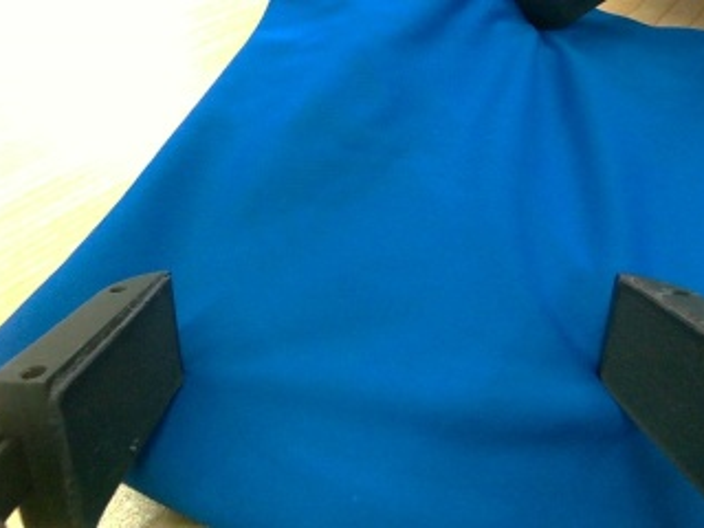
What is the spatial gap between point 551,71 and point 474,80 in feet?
0.076

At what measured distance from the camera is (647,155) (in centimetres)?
11.7

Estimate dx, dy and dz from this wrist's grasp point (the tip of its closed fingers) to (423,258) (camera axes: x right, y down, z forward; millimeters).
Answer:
(6, -8, -13)

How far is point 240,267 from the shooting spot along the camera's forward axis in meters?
0.097

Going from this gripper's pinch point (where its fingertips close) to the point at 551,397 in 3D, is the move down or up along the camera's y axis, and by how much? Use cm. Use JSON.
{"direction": "down", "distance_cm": 1.7}

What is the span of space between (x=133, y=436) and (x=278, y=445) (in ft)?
0.077

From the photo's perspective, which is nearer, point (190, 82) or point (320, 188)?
point (320, 188)

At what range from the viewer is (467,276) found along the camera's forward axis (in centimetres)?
9.8

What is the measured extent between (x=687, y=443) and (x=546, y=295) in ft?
0.112

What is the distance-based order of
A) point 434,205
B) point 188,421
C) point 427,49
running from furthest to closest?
point 427,49, point 434,205, point 188,421

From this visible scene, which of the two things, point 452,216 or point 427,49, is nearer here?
point 452,216

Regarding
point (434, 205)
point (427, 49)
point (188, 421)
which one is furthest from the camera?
point (427, 49)

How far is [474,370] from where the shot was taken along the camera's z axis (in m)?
0.088

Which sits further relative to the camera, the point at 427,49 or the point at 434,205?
the point at 427,49

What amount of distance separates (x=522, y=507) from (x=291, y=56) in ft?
0.392

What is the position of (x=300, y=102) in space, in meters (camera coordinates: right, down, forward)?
(-0.013, -0.039, 0.114)

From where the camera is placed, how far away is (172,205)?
0.100 m

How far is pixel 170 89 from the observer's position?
14.2 cm

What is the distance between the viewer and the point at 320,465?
81mm

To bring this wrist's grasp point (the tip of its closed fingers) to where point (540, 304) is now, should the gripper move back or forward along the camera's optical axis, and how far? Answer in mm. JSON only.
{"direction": "back", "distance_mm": 18}

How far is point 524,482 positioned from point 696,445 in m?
0.026

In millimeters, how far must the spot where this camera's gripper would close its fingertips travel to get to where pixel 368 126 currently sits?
40

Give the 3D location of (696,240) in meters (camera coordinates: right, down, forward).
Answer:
(0.075, -0.005, 0.104)

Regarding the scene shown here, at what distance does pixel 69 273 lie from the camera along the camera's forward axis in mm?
90

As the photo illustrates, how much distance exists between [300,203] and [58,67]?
0.338 ft

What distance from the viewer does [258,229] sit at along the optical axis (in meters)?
0.100

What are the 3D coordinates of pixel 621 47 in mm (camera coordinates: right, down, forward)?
(77, -62, 136)
